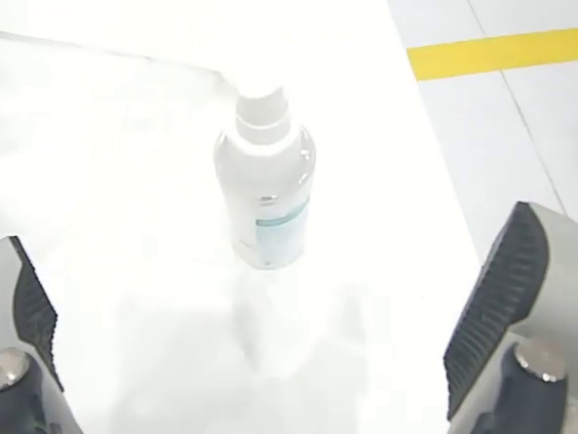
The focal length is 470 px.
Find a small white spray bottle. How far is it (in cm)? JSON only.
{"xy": [264, 156], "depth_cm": 15.8}
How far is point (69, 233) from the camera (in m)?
0.27
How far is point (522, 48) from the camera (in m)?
1.07
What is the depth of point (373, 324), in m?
0.24
